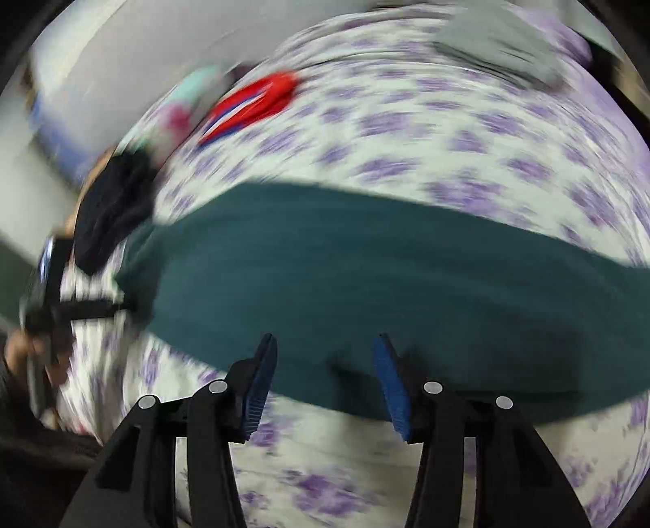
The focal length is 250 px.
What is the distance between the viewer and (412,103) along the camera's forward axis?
269 millimetres

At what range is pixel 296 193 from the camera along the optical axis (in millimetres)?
236

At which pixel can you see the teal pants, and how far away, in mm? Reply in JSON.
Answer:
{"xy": [365, 284], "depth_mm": 176}

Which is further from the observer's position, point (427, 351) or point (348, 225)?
point (348, 225)

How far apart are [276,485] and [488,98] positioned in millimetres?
496

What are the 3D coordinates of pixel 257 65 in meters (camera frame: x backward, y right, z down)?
(-0.514, -0.199, -0.610)

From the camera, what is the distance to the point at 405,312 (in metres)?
0.159

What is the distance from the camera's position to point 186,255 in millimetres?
262

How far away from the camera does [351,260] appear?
18.7 cm

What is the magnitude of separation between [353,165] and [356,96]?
0.184 metres

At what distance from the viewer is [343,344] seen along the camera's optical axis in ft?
0.531

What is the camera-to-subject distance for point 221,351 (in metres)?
0.189

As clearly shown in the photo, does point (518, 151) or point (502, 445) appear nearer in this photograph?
point (502, 445)

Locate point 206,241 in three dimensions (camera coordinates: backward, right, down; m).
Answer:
(-0.256, -0.134, -0.038)

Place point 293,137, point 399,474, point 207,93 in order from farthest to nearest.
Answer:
1. point 207,93
2. point 293,137
3. point 399,474

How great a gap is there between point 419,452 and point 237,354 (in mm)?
150

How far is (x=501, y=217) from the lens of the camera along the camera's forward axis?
16.2 cm

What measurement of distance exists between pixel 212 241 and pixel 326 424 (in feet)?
0.705
